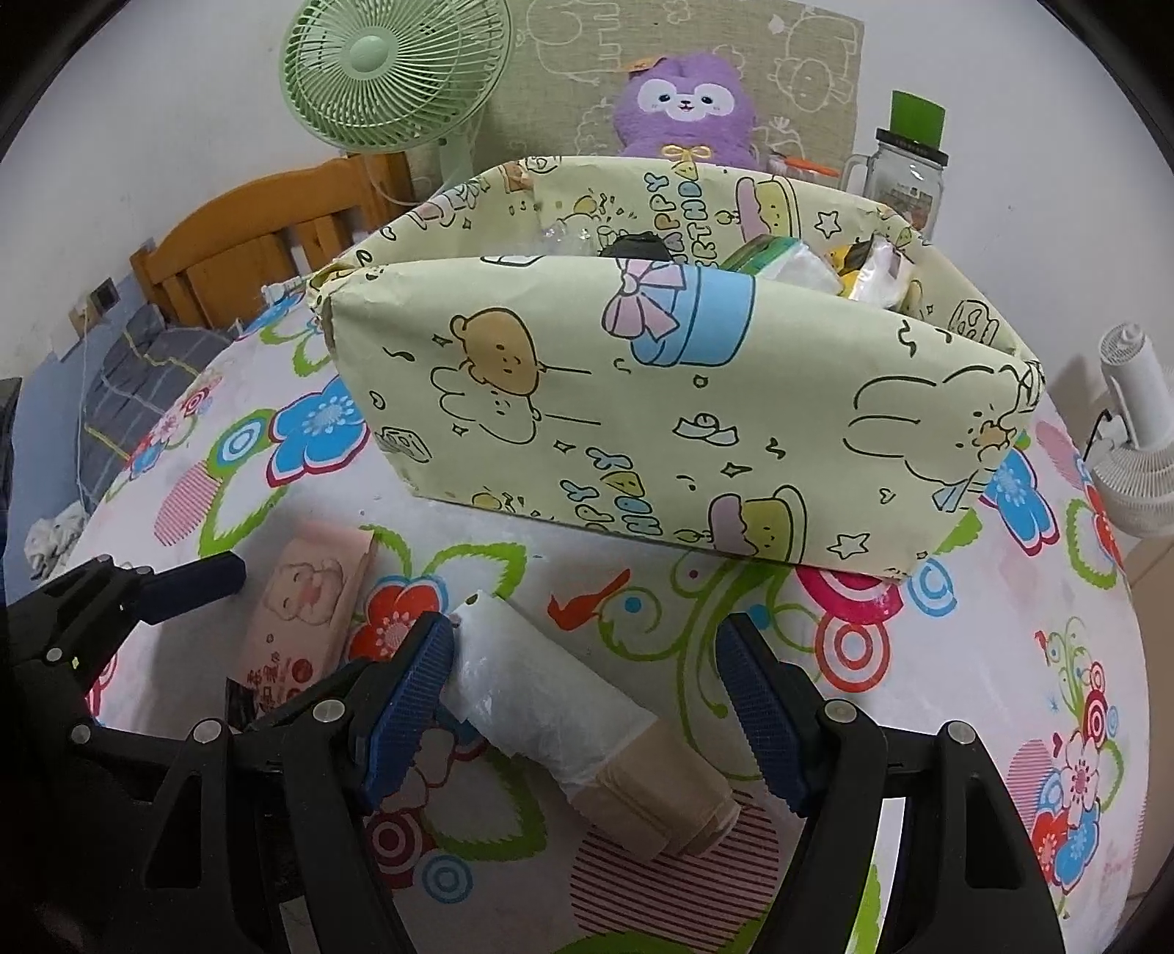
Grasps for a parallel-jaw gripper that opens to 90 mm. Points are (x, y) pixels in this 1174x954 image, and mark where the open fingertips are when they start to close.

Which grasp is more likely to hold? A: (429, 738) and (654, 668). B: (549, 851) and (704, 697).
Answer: B

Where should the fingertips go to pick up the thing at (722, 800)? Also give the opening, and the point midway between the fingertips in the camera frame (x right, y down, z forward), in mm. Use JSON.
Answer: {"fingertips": [[560, 851], [675, 682]], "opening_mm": 59, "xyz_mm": [10, 71, 107]}

